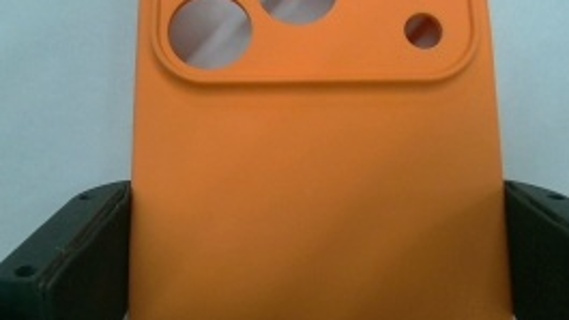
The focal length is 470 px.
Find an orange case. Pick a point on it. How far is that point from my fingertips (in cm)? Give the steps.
Where the fingertips would meet: pixel (306, 211), depth: about 11.4 cm
Orange case: pixel (321, 314), depth: about 8.1 cm
Forward = object depth - fingertip depth = 8.1 - 11.4 = -3.3 cm
Right of the fingertips: about 0.0 cm
Down from the fingertips: about 1.6 cm
Total distance = sqrt(forward^2 + right^2 + down^2) = sqrt((-3.3)^2 + 0.0^2 + 1.6^2) = 3.7 cm
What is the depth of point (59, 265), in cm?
6.1
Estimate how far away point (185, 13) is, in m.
0.10
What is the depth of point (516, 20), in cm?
11.0
